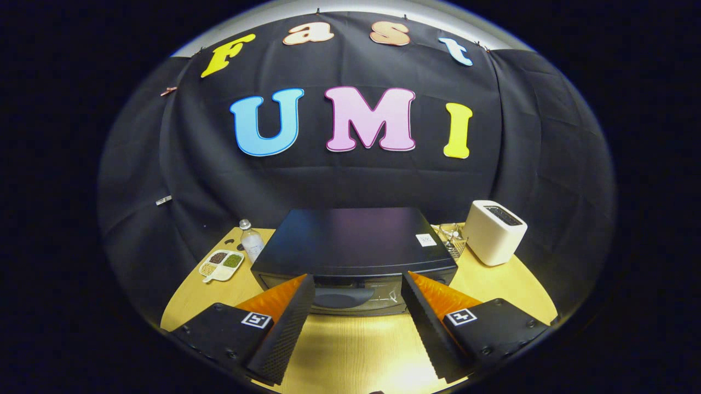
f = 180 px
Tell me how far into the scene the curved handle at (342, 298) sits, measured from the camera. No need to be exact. 8 in
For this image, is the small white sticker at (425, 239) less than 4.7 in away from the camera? No
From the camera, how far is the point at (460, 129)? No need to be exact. 27 in
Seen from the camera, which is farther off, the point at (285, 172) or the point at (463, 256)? The point at (285, 172)
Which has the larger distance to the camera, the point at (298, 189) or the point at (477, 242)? The point at (298, 189)
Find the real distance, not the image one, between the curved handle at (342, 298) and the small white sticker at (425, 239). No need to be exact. 7 in
